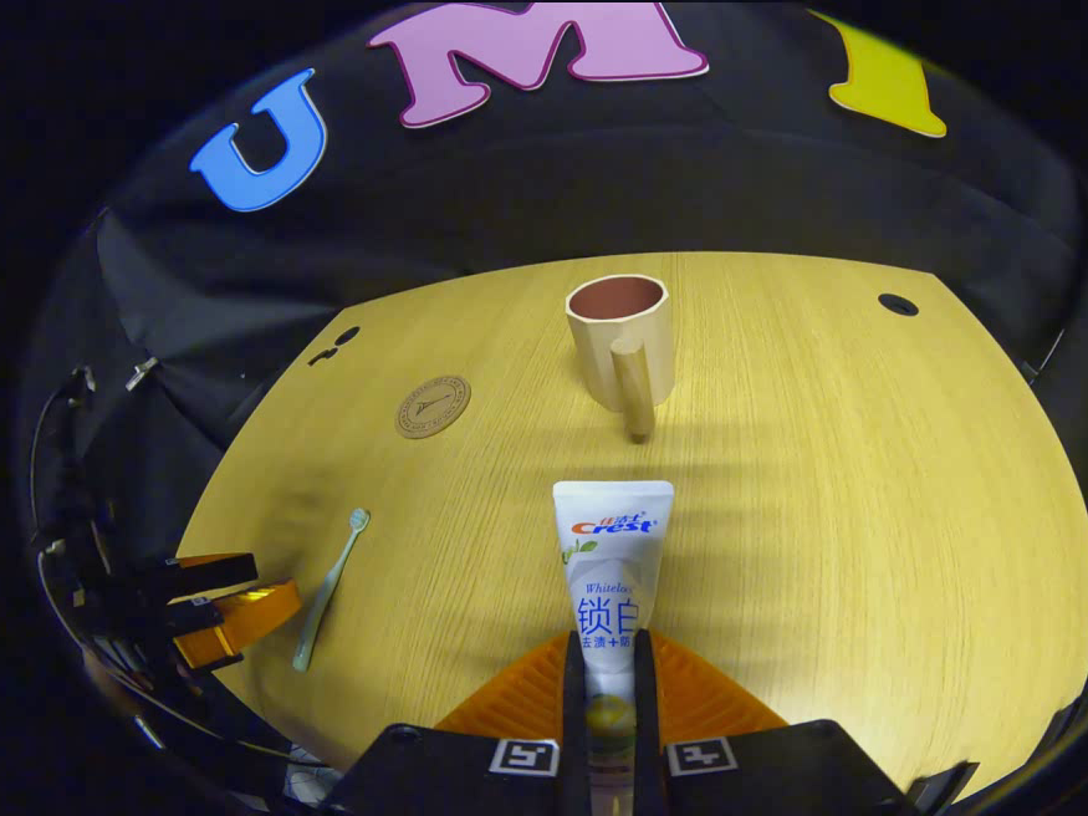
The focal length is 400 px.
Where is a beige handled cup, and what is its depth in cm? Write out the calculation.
Location: (617, 306)
Edge pixels: (578, 352), (671, 343)
Size in the image = √((671 - 578)² + (352 - 343)²) = 93 px
Physical size ≈ 7.2 cm
Distance = focal length · physical size / size in the image = 400 · 7.2 / 93 = 31.0 cm
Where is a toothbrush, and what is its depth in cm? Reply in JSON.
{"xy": [357, 518], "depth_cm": 31.9}
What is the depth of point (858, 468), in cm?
25.7
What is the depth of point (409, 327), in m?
0.528
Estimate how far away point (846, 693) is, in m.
0.168
